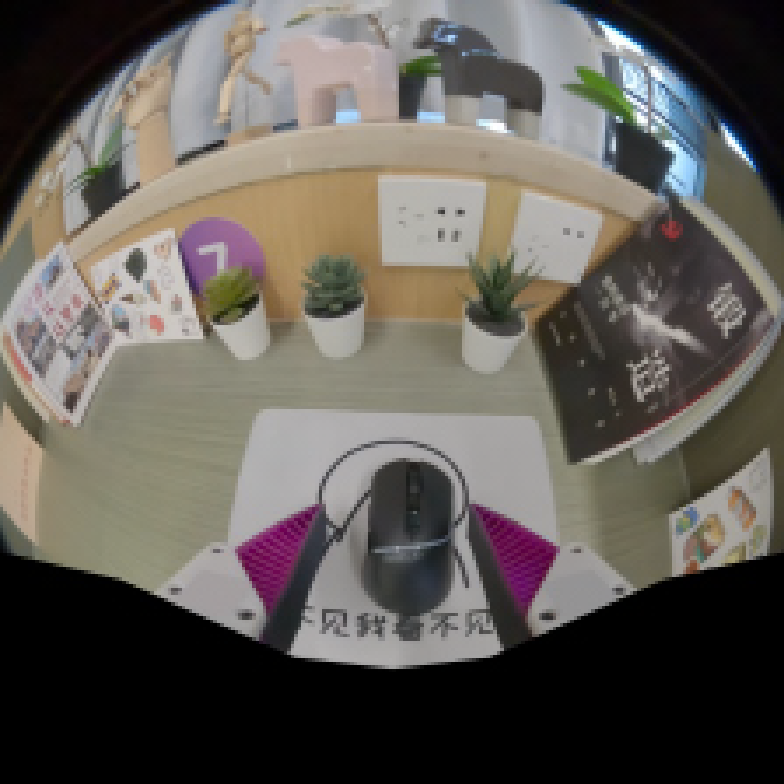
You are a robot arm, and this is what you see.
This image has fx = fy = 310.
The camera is 22.5 cm above the table.
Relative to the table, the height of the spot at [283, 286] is 5.1 cm.
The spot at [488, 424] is 0.0 cm above the table.
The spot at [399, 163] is 17.2 cm above the table.
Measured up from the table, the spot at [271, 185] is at 16.2 cm.
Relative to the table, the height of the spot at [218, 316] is 5.9 cm.
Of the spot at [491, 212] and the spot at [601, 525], the spot at [491, 212] is higher.
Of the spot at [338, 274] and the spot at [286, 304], the spot at [286, 304] is lower.
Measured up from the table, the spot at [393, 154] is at 18.1 cm.
